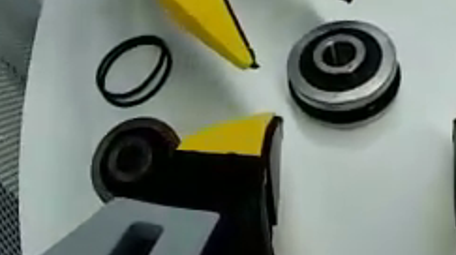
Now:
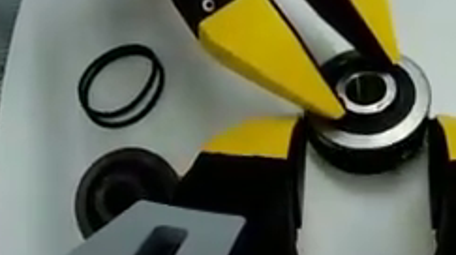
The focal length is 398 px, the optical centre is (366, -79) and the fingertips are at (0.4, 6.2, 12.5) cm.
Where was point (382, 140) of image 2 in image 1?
[350, 96]
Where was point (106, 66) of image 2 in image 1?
[120, 55]
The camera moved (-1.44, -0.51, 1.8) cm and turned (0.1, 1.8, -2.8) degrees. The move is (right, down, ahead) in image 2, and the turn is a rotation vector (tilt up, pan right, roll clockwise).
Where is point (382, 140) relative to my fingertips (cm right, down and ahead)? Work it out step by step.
Match in image 1: (350, 96)
Lens distortion: too large to triangulate
Estimated depth: about 10.4 cm
Right of the camera: about 0.5 cm
Down from the camera: about 6.4 cm
From the fingertips = (right, down, depth) - fingertips = (0.5, 6.4, 10.4) - (0.4, 6.2, 12.5) = (0.1, 0.2, -2.1) cm
Between the fingers? yes
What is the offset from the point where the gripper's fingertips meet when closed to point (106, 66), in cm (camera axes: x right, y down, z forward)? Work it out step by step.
Match in image 1: (120, 55)
Lens distortion: too large to triangulate
Estimated depth: about 14.8 cm
Right of the camera: about -12.2 cm
Down from the camera: about 6.8 cm
From the fingertips = (right, down, depth) - fingertips = (-12.2, 6.8, 14.8) - (0.4, 6.2, 12.5) = (-12.6, 0.6, 2.3) cm
Between the fingers? no
